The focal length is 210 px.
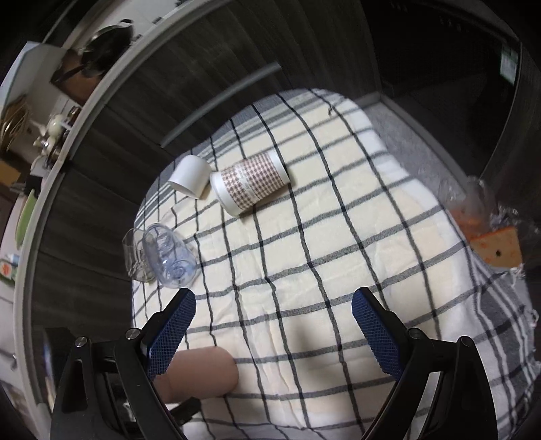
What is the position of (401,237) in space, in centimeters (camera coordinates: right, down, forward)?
(14.3, 0.6, 20.3)

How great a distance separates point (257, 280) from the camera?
10.39 inches

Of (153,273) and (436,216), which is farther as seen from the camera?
(153,273)

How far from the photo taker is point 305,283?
236 millimetres

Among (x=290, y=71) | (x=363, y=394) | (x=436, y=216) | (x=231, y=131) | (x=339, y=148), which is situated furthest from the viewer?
(x=290, y=71)

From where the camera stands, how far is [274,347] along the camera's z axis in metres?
0.221

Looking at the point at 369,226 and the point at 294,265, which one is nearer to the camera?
the point at 369,226

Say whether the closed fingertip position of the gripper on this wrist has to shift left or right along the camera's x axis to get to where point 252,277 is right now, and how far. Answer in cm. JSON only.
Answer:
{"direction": "left", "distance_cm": 3.0}

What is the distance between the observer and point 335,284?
0.220 m

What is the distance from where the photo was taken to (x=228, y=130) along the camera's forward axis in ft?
1.374

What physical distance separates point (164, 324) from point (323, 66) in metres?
0.919

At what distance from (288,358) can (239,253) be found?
6.18 inches

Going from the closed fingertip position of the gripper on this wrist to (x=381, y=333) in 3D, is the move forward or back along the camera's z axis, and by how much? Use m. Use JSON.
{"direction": "back", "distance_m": 0.056}

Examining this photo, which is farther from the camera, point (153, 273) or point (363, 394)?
point (153, 273)

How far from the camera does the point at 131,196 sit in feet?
2.981

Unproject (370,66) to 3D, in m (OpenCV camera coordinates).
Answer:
(0.420, -0.722, 0.615)

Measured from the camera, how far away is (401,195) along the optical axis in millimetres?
217

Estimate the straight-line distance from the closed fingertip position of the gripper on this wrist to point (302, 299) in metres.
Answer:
0.114

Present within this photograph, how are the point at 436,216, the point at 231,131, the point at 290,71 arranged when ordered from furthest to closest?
the point at 290,71
the point at 231,131
the point at 436,216

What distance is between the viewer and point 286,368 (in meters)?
0.205

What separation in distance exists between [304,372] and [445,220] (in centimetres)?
23.9

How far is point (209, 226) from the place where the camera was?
1.109ft

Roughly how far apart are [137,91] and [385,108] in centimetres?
109.8

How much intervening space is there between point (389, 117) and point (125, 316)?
58.17 inches

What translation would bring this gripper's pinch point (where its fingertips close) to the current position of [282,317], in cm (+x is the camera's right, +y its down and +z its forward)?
(0.9, 6.4, 10.3)

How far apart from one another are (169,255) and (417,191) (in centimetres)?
36.8

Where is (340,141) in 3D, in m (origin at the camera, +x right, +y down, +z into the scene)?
(0.100, -0.136, 0.281)
